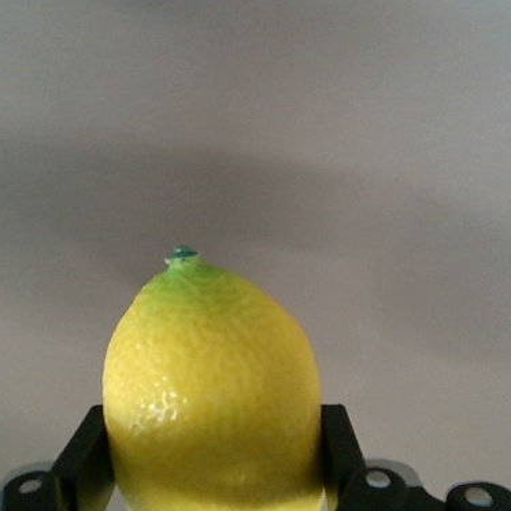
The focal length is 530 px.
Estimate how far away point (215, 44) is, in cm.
21.8
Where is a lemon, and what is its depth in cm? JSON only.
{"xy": [213, 387], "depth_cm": 11.9}
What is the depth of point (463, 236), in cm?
23.7
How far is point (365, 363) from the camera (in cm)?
28.8
